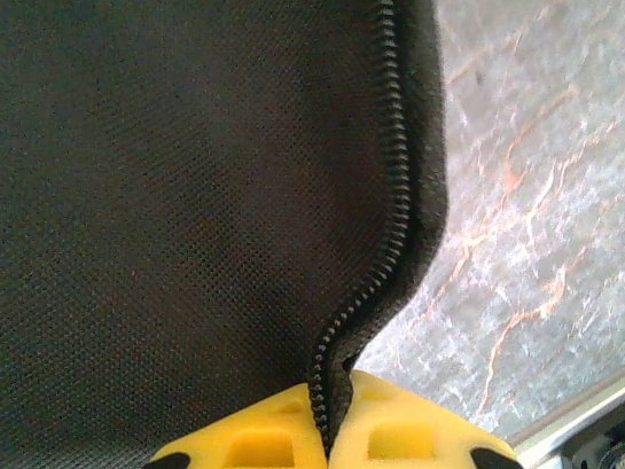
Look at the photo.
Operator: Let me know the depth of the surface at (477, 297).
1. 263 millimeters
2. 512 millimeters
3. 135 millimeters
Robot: 1
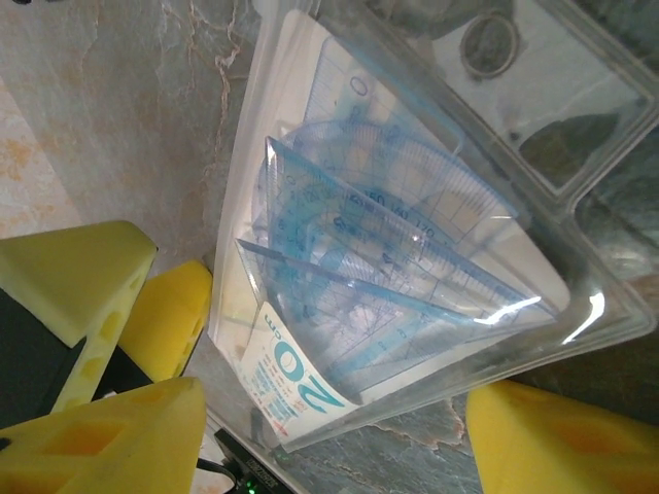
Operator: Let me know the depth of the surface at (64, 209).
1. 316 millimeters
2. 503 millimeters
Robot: 2
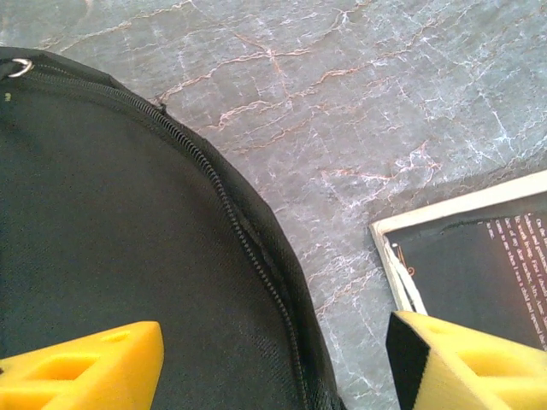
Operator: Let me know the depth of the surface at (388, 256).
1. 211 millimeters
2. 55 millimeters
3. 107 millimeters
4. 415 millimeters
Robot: 1
